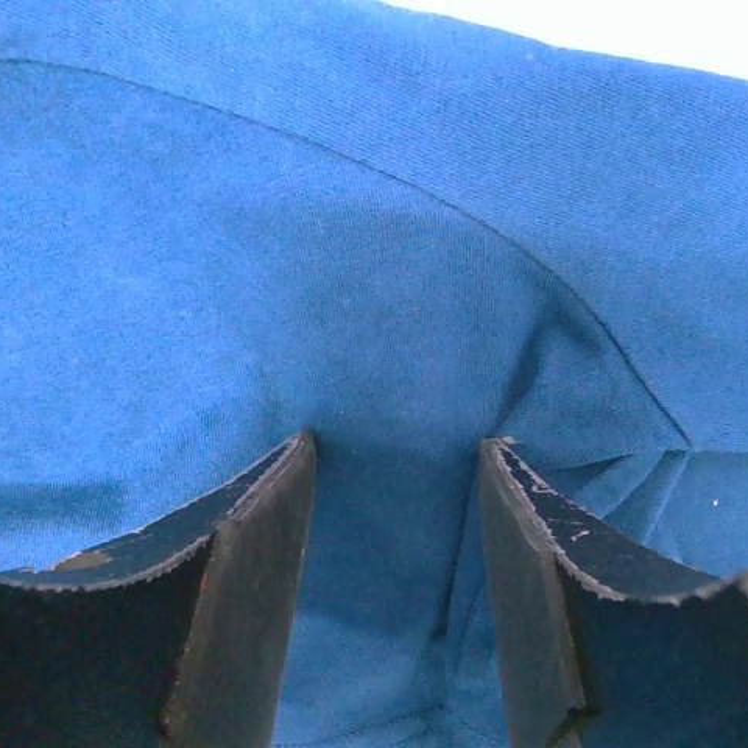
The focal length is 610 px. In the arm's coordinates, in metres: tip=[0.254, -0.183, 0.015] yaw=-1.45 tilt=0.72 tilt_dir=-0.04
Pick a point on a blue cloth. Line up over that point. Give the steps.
Blue cloth: pixel (234, 236)
Going straight down, the gripper lands at: (394, 450)
Error right in the image ≈ -0.035 m
Error up in the image ≈ 0.051 m
Image right, in the arm's axes = (cos(yaw), sin(yaw)) = (cos(-1.45), sin(-1.45)) = (0.121, -0.993)
Image up, in the arm's axes = (-sin(yaw), cos(yaw)) = (0.993, 0.121)
Move = error right * image right + error up * image up = -0.035 * (0.121, -0.993) + 0.051 * (0.993, 0.121) = (0.046, 0.041) m
New position = tip + move = (0.254, -0.183) + (0.046, 0.041) = (0.300, -0.142) m
Distance to move = sqrt(0.046^2 + 0.041^2) = 0.062 m
Already lined up (within 0.02 m)? 0.062 >= 0.02, so no
